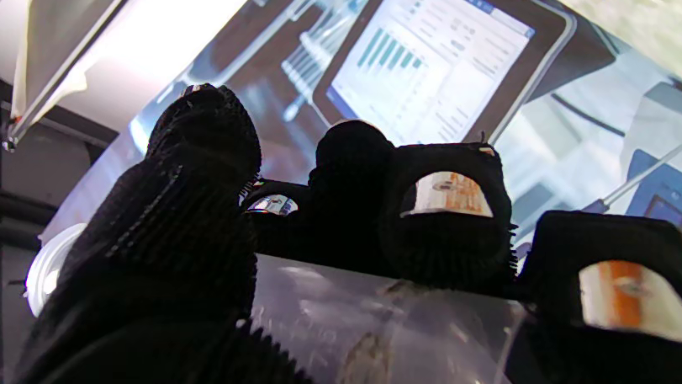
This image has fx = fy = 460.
**Question:** I'd like the distance from the camera to the spot at 49,18. A rough figure will do.
**Answer:** 174 centimeters

**Question:** What's the z-distance of the spot at 456,2 from the camera? A rough figure will do.
**Answer:** 80 centimeters

**Question:** What's the straight distance from the spot at 214,54 over to the spot at 456,2? A rough figure will do.
**Answer:** 60 centimeters

**Question:** Give the depth of the spot at 316,130 relative to the camera. A rough figure will do.
**Answer:** 86 centimeters

**Question:** For the log: distance between the spot at 286,29 and the spot at 346,2? A rough figure will do.
**Answer:** 15 centimeters

**Question:** How far away from the viewer does the spot at 286,29 sit? A rough figure will do.
**Answer:** 101 centimeters

**Question:** The spot at 343,69 or the spot at 214,54: which one is nearer the camera?
**Answer:** the spot at 343,69

